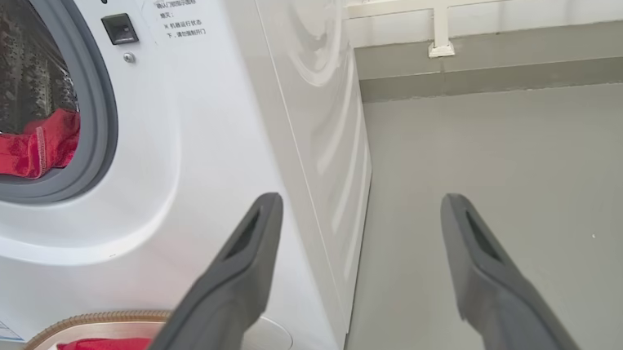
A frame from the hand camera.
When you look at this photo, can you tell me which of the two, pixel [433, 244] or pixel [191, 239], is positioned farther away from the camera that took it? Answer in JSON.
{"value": "pixel [433, 244]"}

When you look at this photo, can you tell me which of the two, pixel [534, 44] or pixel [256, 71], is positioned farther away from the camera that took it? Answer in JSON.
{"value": "pixel [534, 44]"}

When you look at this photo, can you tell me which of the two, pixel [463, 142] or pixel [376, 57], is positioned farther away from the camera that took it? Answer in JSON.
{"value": "pixel [376, 57]"}

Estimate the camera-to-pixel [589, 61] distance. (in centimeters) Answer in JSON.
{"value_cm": 96.6}

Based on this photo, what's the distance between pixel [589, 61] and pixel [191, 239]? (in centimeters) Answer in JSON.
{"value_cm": 105.8}

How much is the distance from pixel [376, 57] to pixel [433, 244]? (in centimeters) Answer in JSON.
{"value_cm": 74.3}

